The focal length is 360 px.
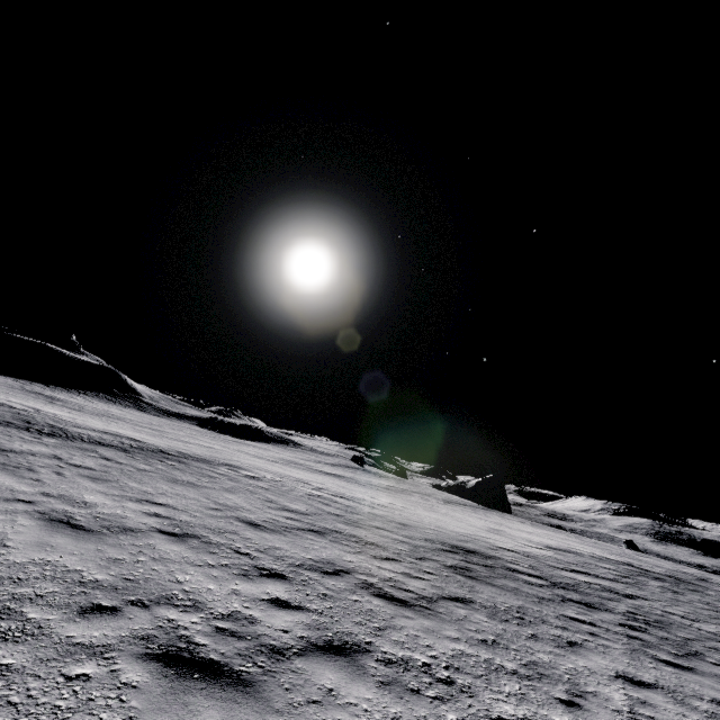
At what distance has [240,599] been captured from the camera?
5.08 metres

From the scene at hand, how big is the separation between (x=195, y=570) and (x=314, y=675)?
2.72m

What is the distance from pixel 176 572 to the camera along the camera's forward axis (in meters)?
5.37

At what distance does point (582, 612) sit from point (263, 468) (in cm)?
1770

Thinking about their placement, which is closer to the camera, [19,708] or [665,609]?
[19,708]

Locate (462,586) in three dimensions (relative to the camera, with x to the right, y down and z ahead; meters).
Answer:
(2.47, 5.43, 8.62)

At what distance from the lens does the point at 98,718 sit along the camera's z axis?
8.75 feet

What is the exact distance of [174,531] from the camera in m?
7.07

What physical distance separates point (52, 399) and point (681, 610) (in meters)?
42.9

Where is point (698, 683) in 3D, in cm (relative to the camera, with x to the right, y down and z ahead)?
(614, 588, 654)

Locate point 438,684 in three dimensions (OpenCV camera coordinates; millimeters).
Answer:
(925, 3839, 4258)

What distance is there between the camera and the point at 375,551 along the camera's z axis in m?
9.66

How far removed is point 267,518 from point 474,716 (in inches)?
292

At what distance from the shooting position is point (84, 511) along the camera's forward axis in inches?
269

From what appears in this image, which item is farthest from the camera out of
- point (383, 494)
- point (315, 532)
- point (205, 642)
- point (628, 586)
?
point (383, 494)

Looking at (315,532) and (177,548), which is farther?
(315,532)

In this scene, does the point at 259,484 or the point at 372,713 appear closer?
the point at 372,713

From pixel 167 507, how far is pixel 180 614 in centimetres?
487

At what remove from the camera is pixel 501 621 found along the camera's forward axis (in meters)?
6.98

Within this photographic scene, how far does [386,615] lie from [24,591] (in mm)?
4798

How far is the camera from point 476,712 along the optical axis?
12.8 ft

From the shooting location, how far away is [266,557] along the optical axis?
7.01 meters

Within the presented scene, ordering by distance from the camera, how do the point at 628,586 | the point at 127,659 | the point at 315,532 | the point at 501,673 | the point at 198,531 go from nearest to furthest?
the point at 127,659 < the point at 501,673 < the point at 198,531 < the point at 315,532 < the point at 628,586
